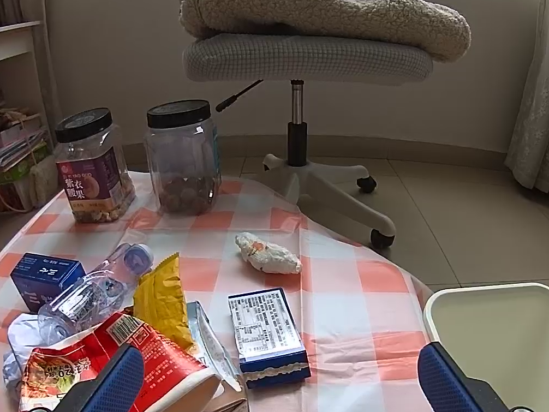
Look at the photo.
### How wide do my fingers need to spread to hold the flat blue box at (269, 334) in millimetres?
About 57 millimetres

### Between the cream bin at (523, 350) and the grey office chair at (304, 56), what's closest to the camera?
The cream bin

